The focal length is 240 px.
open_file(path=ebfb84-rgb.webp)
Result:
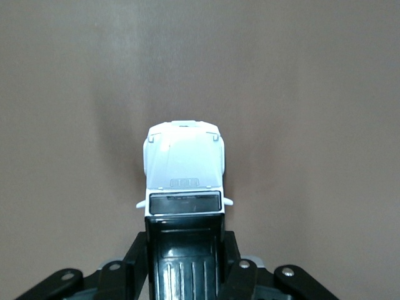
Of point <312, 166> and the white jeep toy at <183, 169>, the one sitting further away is point <312, 166>.
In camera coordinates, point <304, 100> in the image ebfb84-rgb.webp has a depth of 176 mm.
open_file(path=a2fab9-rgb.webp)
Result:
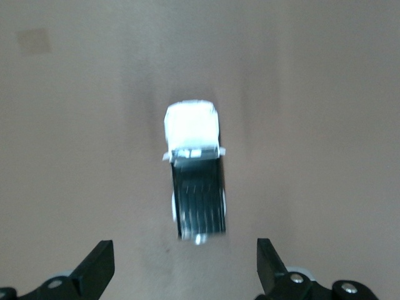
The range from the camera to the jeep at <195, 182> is 224 mm.
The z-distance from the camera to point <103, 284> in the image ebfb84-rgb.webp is 99 mm.
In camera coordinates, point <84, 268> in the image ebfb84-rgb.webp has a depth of 179 mm.
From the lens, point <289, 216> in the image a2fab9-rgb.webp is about 268 mm away.
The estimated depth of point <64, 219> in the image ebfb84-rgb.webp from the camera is 174 mm.
